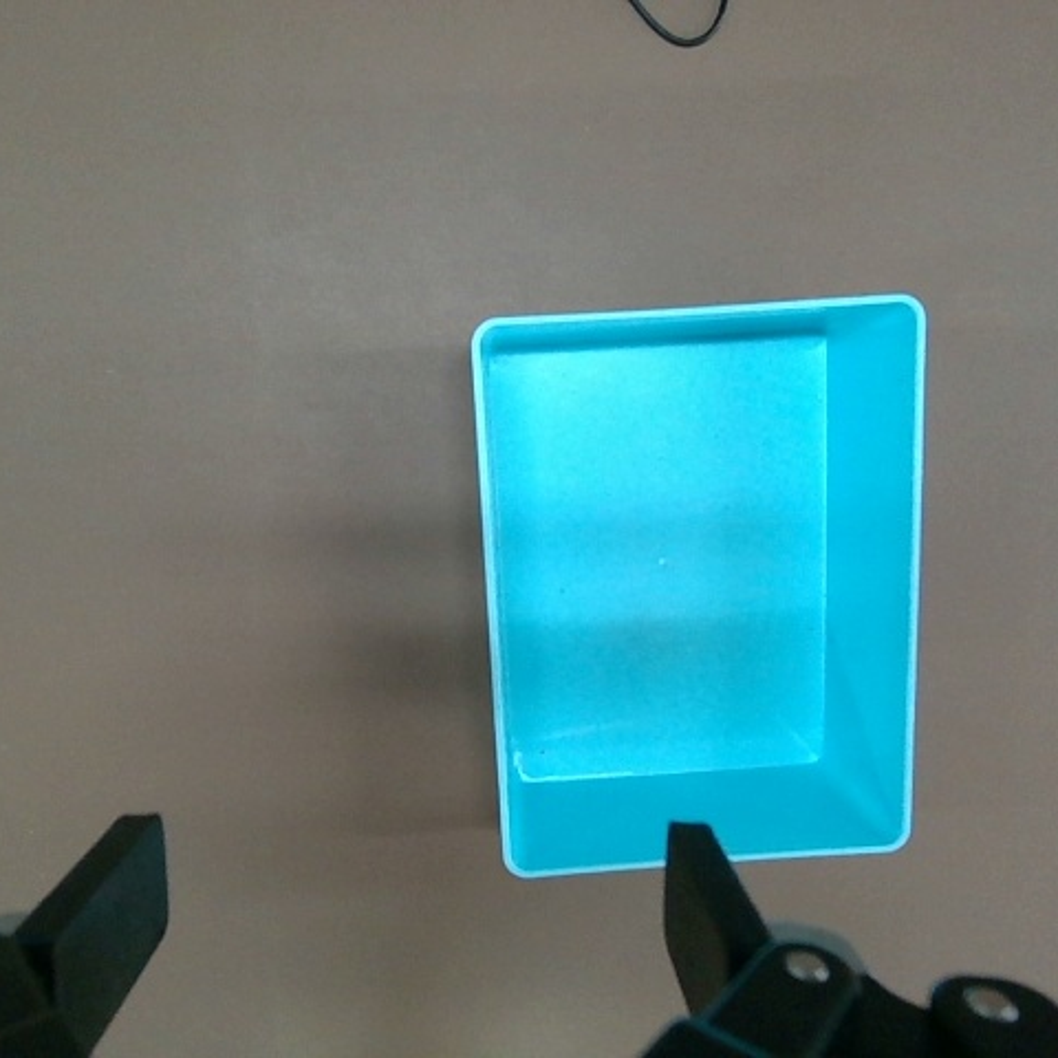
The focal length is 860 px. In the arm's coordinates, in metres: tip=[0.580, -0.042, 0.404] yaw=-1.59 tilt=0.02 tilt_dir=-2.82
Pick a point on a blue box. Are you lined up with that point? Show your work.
Blue box: at (702, 472)
Going straight down, the gripper lands at: (452, 539)
Offset right in the image ≈ 0.164 m
Offset up in the image ≈ 0.042 m
Image right, in the arm's axes = (cos(yaw), sin(yaw)) = (cos(-1.59), sin(-1.59)) = (-0.019, -1.000)
Image up, in the arm's axes = (-sin(yaw), cos(yaw)) = (1.000, -0.019)
Move = offset right * image right + offset up * image up = 0.164 * (-0.019, -1.000) + 0.042 * (1.000, -0.019) = (0.039, -0.165) m
Target = tip + move = (0.580, -0.042) + (0.039, -0.165) = (0.619, -0.207) m
Distance to move = sqrt(0.039^2 + (-0.165)^2) = 0.170 m
Lined up (within 0.02 m)? 0.170 >= 0.02, so no
